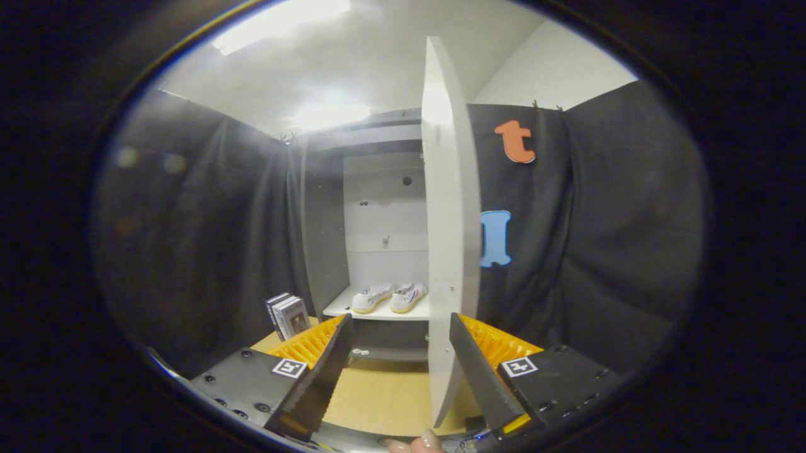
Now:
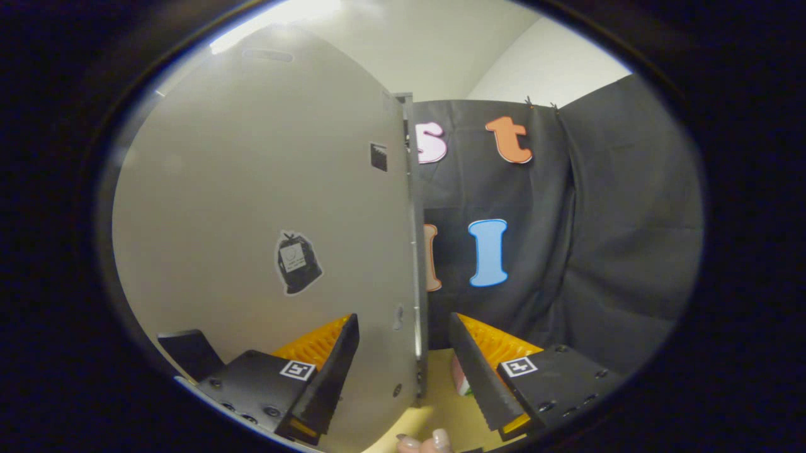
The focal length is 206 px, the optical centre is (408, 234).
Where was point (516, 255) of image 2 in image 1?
[519, 242]
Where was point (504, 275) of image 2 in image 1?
[507, 259]
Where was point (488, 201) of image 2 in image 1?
[495, 195]
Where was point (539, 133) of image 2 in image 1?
[543, 134]
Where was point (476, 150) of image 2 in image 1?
[485, 150]
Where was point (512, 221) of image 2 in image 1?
[516, 213]
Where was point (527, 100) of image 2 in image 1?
[534, 104]
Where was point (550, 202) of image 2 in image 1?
[549, 197]
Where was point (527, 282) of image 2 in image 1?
[528, 266]
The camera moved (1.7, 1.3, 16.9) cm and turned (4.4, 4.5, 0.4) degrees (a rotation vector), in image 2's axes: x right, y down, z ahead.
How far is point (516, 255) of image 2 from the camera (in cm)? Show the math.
Same point in image 1: (519, 242)
Lens distortion: too large to triangulate
Depth: about 79.0 cm
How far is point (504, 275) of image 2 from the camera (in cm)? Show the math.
Same point in image 1: (507, 259)
Lens distortion: too large to triangulate
Depth: about 80.3 cm
